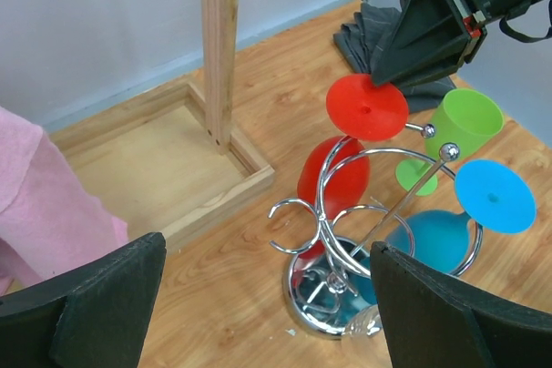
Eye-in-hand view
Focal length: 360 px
> How far is the pink cloth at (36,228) from where the fingertips are? Use a full sentence.
The distance separating the pink cloth from the fingertips is 12.8 cm.
